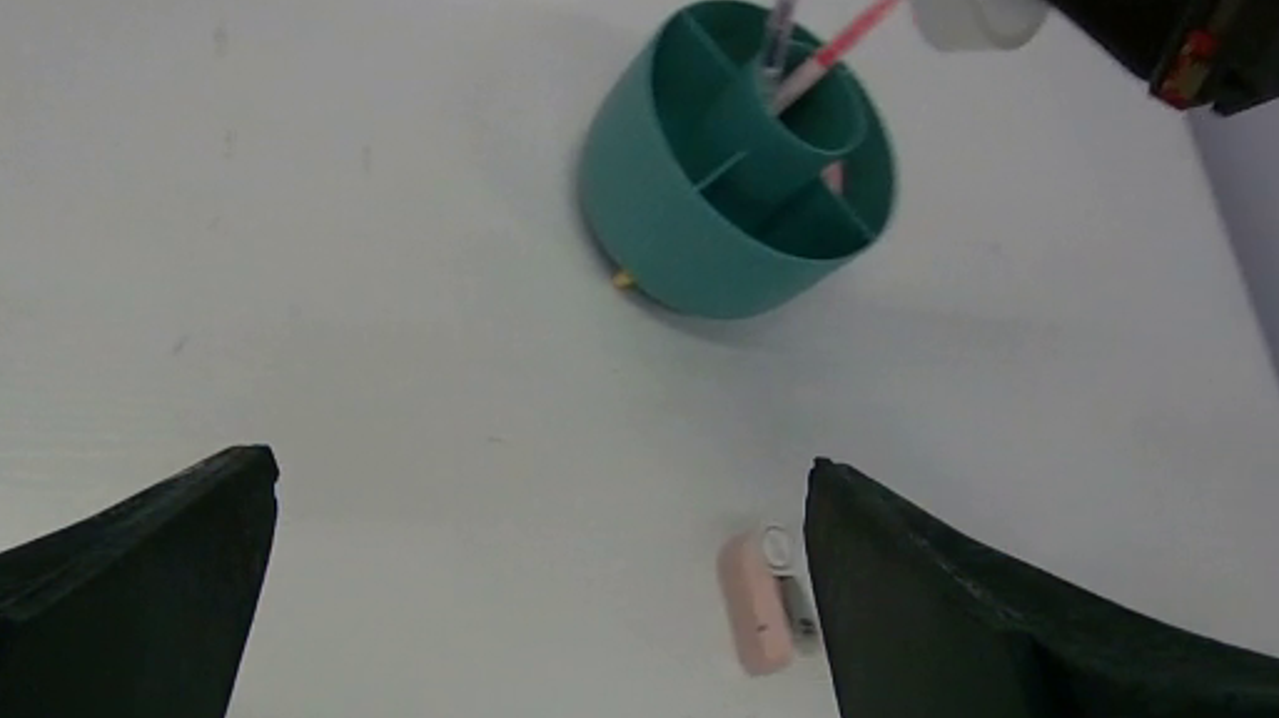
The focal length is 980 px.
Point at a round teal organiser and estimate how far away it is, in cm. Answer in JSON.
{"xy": [691, 223], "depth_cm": 44.3}
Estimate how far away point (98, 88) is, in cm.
42.7
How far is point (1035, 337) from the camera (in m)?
0.653
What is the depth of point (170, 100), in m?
0.441
